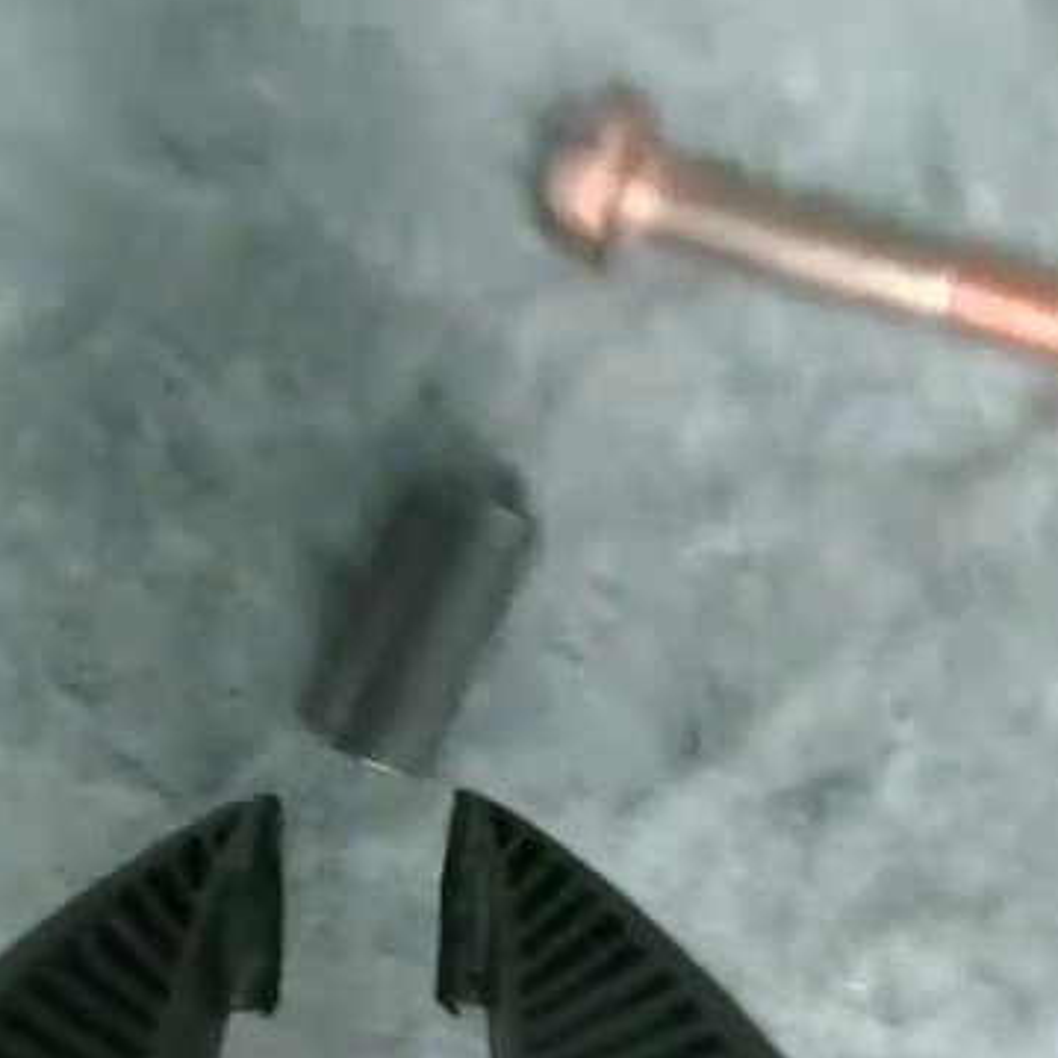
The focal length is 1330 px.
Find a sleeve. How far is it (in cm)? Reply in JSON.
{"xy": [414, 623], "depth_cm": 15.6}
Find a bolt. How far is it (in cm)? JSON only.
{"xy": [864, 249], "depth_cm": 15.2}
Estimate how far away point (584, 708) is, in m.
0.163
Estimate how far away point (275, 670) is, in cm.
17.1
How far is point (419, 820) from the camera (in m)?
0.166
